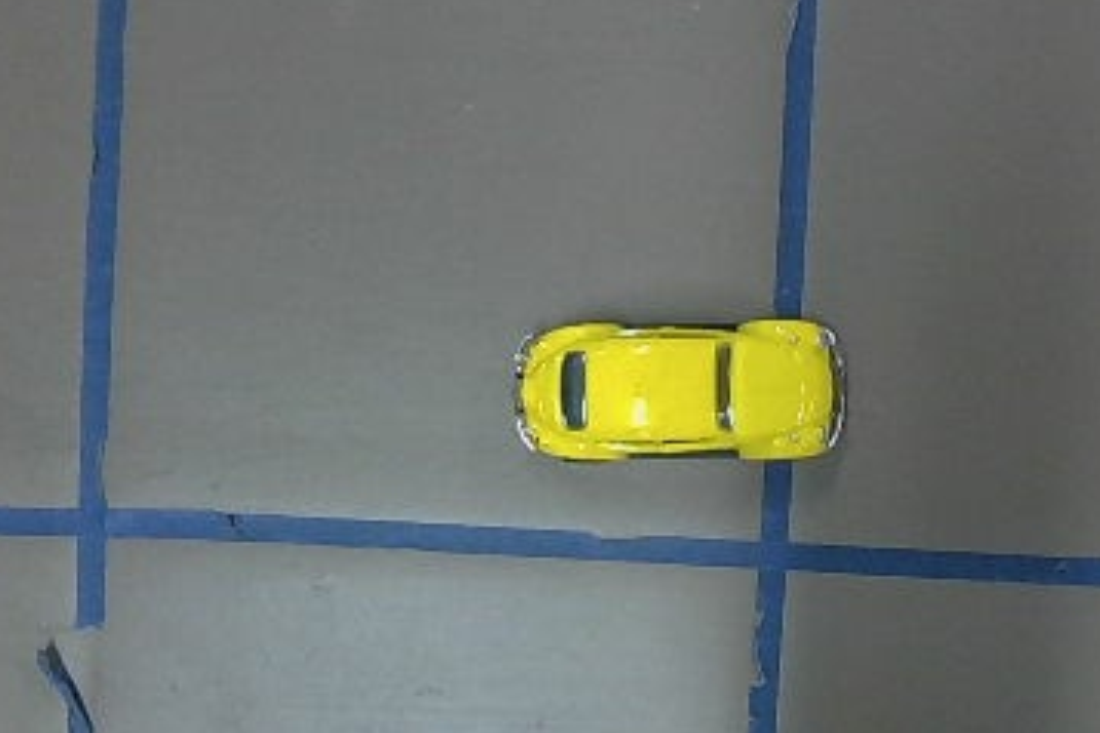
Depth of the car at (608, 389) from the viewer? 472mm.
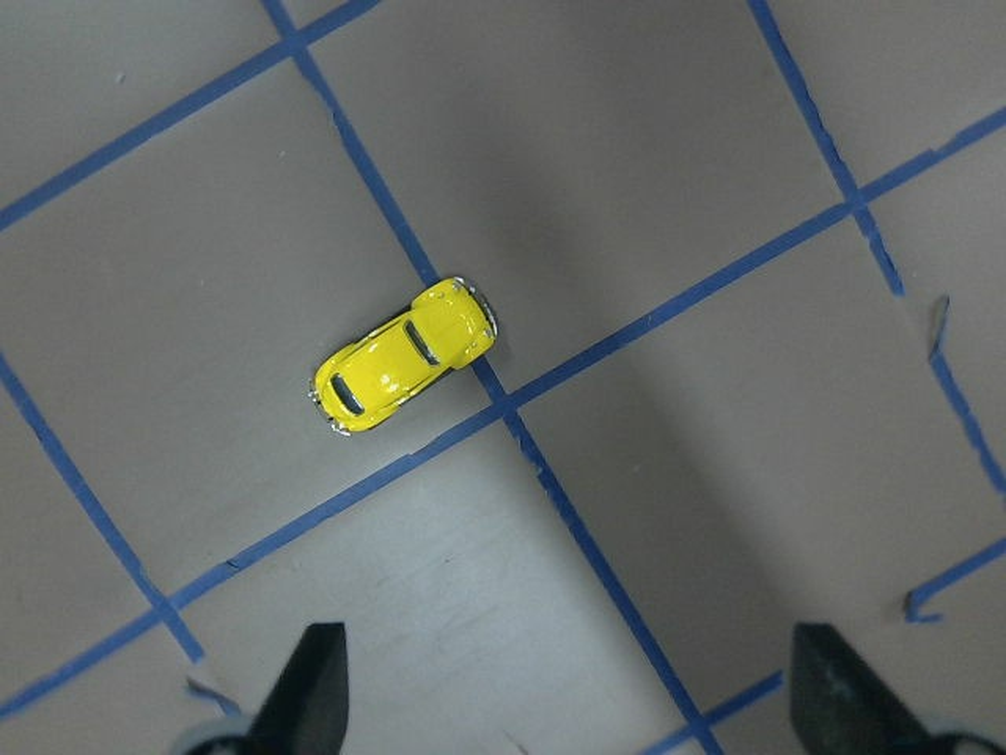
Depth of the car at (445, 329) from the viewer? 393mm.
